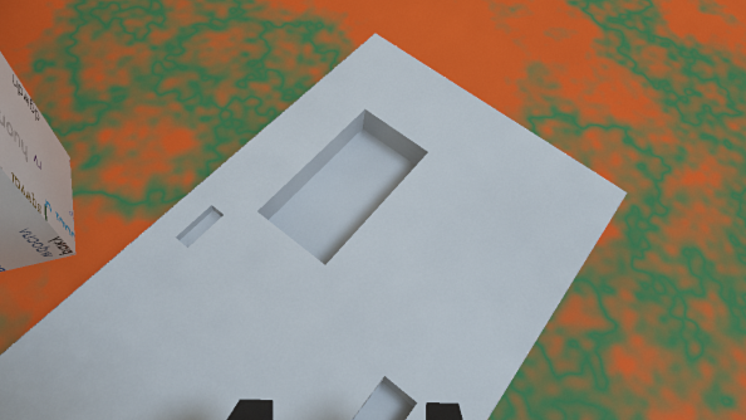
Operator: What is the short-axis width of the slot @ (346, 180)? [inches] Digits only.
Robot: 1
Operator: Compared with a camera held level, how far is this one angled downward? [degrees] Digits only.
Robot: 61
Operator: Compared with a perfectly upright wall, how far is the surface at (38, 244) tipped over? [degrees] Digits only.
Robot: 0
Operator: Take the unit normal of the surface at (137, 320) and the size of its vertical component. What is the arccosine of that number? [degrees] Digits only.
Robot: 0
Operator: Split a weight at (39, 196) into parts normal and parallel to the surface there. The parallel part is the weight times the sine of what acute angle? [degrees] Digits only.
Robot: 90
